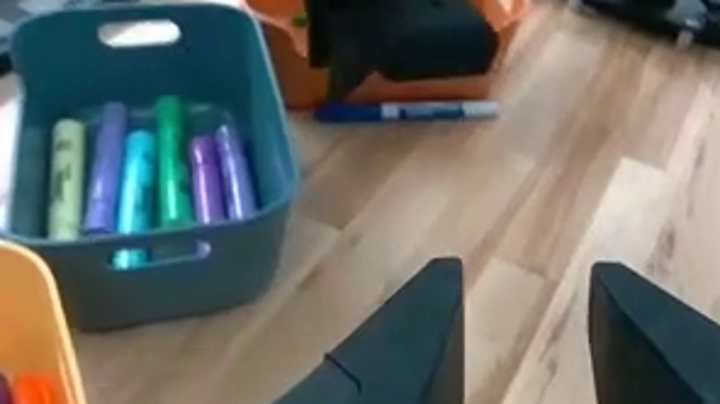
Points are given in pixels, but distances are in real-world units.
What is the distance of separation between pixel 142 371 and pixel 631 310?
36.0cm

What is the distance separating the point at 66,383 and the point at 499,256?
25.1 cm

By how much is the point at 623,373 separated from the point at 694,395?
0.064ft

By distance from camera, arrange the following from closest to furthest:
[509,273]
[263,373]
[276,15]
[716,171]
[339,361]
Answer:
[339,361] → [263,373] → [509,273] → [716,171] → [276,15]

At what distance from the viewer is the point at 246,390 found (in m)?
0.41

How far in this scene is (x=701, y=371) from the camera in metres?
0.07

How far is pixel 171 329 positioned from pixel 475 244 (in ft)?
0.60

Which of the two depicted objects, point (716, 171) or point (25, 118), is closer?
point (25, 118)

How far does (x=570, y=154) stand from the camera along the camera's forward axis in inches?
21.86

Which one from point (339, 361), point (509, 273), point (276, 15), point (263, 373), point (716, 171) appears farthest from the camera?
point (276, 15)

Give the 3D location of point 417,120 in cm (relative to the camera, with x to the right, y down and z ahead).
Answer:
(4.3, -6.0, 57.4)

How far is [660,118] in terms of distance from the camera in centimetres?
59.5

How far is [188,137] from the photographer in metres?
0.53

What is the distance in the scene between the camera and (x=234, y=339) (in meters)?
0.43

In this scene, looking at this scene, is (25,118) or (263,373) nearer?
(263,373)

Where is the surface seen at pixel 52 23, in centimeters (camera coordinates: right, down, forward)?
(-18.4, -10.9, 50.0)

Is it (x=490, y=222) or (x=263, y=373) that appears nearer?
(x=263, y=373)

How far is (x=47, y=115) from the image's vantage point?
520 millimetres

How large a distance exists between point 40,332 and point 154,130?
192 millimetres

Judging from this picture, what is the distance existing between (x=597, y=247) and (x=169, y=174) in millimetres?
268

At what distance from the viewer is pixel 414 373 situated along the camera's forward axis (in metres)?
0.07

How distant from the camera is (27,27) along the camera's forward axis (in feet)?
1.61

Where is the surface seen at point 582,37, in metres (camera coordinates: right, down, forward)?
(0.198, -0.146, 0.675)
